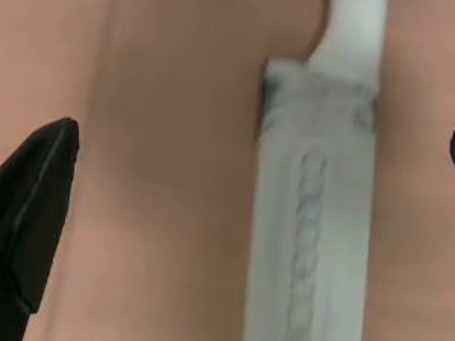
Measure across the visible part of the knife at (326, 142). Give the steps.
Real span ≈ 4.7 cm
Edges: (259, 137), (375, 147)
Apparent span = sqrt((375 - 259)^2 + (147 - 137)^2) = 116 px
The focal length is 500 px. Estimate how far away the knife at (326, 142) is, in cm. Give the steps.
Depth = focal length * real span / apparent span = 500 * 4.7 / 116 = 20.3 cm
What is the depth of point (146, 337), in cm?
19.3
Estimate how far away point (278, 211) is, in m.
0.192
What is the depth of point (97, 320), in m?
0.195
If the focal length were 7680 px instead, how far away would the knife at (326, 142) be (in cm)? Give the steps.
Depth = focal length * real span / apparent span = 7680 * 4.7 / 116 = 311.2 cm
